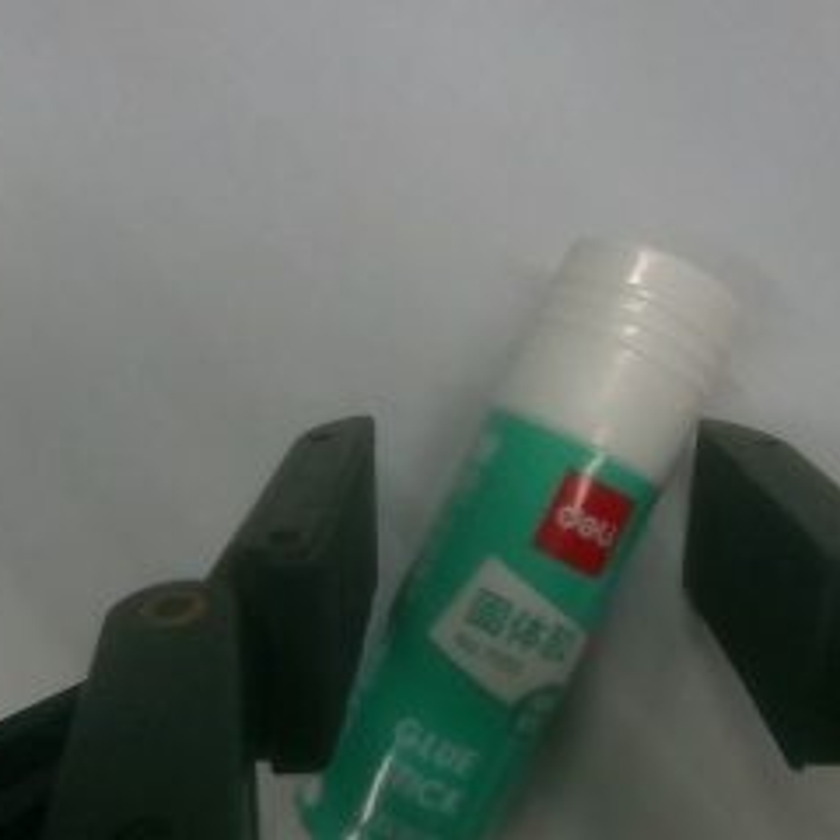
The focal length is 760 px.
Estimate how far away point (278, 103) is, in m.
0.133
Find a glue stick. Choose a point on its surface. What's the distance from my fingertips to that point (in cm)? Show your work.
Where the fingertips would meet: at (524, 464), depth: about 11.2 cm
Glue stick: at (603, 393), depth: about 9.3 cm
Ahead = object depth - fingertip depth = 9.3 - 11.2 = -1.9 cm
Right of the fingertips: about 0.8 cm
Down from the fingertips: about -1.0 cm
Total distance = sqrt(ahead^2 + right^2 + down^2) = sqrt((-1.9)^2 + 0.8^2 + (-1.0)^2) = 2.3 cm
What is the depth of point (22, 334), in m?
0.134
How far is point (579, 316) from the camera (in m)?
0.099
